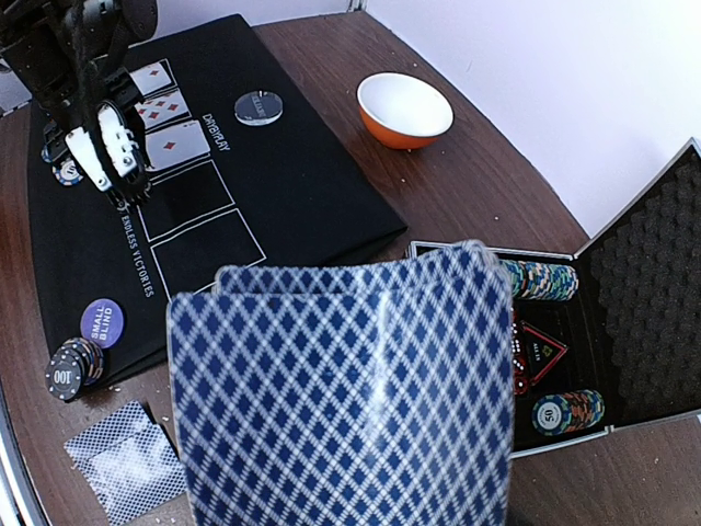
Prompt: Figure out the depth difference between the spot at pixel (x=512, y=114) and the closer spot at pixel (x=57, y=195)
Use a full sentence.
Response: The spot at pixel (x=512, y=114) is farther from the camera than the spot at pixel (x=57, y=195) by 17.6 cm.

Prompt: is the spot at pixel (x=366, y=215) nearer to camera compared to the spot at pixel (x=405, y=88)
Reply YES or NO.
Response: YES.

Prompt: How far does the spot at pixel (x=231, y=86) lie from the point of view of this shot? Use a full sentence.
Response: The distance between the lens and the spot at pixel (x=231, y=86) is 44.1 cm.

